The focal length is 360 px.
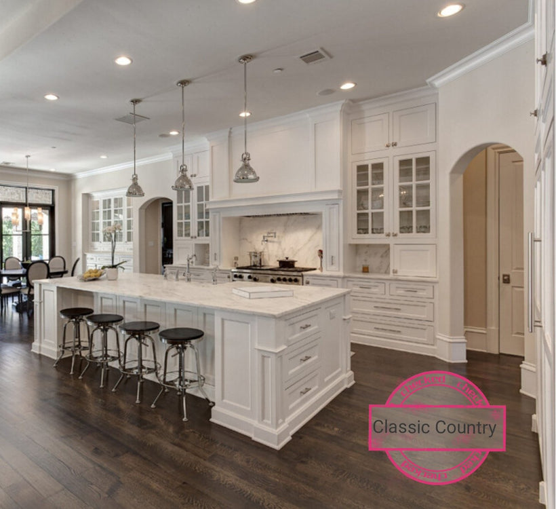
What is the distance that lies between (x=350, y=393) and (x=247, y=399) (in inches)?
43.3

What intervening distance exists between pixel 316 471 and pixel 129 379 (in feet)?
7.44

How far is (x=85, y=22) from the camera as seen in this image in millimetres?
2832

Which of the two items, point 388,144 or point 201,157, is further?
point 201,157

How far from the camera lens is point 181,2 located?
2.61 metres

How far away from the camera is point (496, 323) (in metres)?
4.27

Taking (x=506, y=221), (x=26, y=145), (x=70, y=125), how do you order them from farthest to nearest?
(x=26, y=145)
(x=70, y=125)
(x=506, y=221)

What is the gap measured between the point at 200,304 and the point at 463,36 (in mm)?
3236

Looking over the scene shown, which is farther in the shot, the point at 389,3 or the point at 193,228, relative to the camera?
the point at 193,228

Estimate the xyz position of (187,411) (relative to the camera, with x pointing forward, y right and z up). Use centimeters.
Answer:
(288, -73, -126)

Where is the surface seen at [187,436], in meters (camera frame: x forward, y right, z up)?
(2.52, -0.63, -1.27)

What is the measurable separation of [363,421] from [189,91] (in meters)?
3.89

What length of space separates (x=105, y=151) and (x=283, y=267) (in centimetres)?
448

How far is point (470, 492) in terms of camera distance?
1954mm

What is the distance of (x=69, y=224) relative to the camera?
31.6 ft

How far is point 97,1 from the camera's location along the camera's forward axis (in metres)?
2.58

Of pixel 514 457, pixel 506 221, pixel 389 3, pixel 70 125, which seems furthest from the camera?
pixel 70 125

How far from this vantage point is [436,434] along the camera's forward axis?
101 inches

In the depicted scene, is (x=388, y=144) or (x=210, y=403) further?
(x=388, y=144)

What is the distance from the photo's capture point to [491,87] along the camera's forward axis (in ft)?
11.4

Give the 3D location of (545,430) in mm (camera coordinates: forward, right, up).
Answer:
(1606, 1196, -786)

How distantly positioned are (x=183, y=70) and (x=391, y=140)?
259 centimetres

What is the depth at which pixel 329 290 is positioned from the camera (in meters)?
3.37
